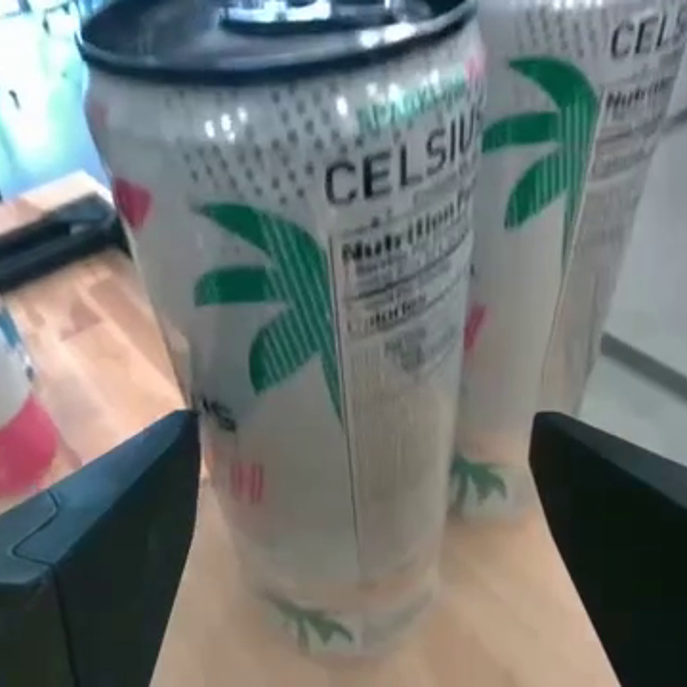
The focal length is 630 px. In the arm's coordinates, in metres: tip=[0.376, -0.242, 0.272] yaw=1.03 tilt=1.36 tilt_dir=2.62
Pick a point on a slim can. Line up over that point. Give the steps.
Slim can: at (586, 54)
Where the gripper would land: (383, 448)
Offset right in the picture ≈ 0.039 m
Offset up in the picture ≈ 0.029 m
Picture right, in the arm's axes = (cos(yaw), sin(yaw)) = (cos(1.03), sin(1.03)) = (0.515, 0.857)
Picture up, in the arm's axes = (-sin(yaw), cos(yaw)) = (-0.857, 0.515)
Move = offset right · picture right + offset up · picture up = 0.039 · (0.515, 0.857) + 0.029 · (-0.857, 0.515) = (-0.005, 0.048) m
Target = tip + move = (0.376, -0.242) + (-0.005, 0.048) = (0.371, -0.194) m
Distance to move = √((-0.005)² + 0.048²) = 0.048 m
Lined up before moving (within 0.02 m)? 0.048 ≥ 0.02, so no
